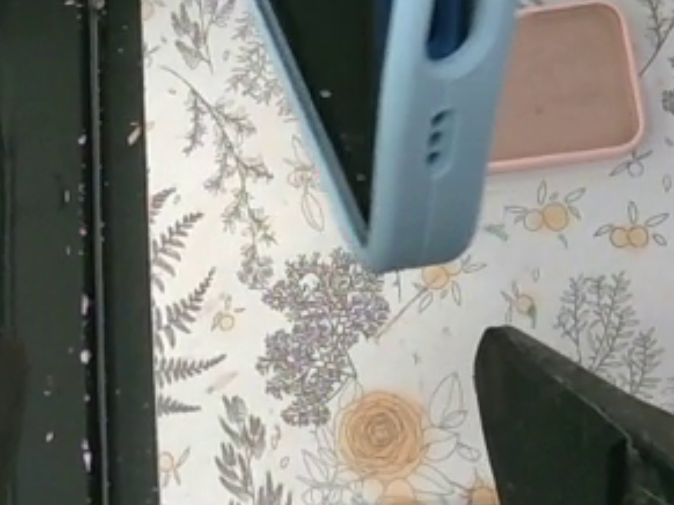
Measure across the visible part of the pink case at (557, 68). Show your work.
Physical size ≈ 7.5 cm
Edges: (550, 7), (570, 161)
Size in pixels = √((570 - 550)² + (161 - 7)²) = 155 px
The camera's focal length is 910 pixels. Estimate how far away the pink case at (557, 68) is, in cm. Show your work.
Depth = focal length · physical size / size in pixels = 910 · 7.5 / 155 = 44.0 cm
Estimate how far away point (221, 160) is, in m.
0.459
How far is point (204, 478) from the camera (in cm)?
43.0
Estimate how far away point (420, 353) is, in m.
0.418
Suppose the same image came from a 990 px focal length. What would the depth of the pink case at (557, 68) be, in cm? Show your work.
Depth = focal length · physical size / size in pixels = 990 · 7.5 / 155 = 47.9 cm
